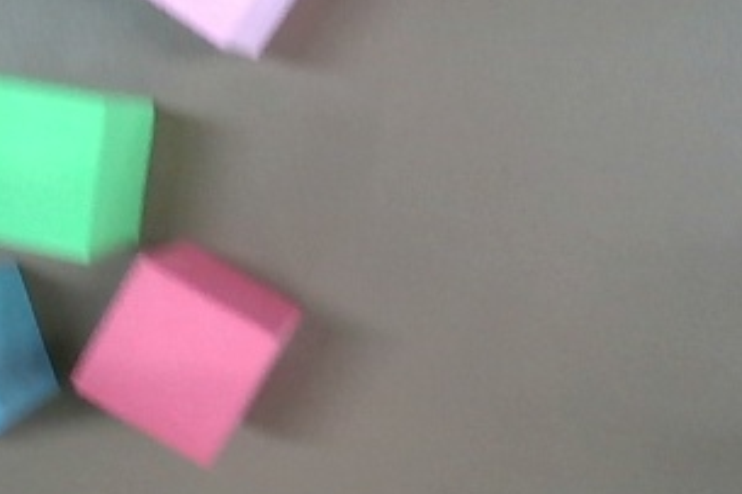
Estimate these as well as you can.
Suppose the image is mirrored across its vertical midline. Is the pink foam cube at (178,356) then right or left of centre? Right.
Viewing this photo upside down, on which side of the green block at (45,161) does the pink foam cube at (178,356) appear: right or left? Left.
